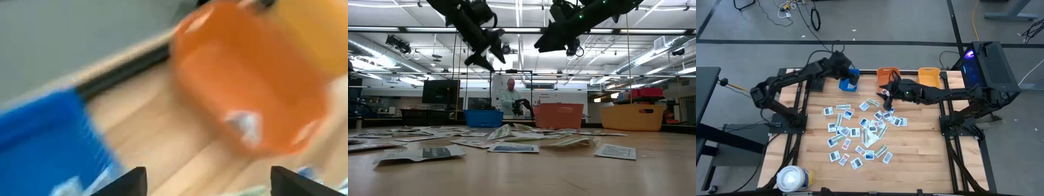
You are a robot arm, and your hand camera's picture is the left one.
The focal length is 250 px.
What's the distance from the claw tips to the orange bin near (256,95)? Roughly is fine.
~305 mm
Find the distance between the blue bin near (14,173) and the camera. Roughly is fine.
~248 mm
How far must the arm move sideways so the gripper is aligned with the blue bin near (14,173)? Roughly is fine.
Left: 183 mm
